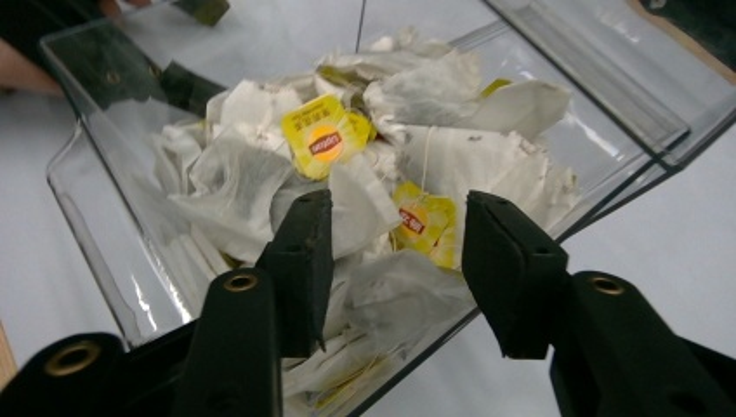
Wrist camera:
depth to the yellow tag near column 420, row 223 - 6 inches
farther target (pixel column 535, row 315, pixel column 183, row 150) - Pixel column 183, row 150
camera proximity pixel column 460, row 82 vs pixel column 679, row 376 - Pixel column 679, row 376
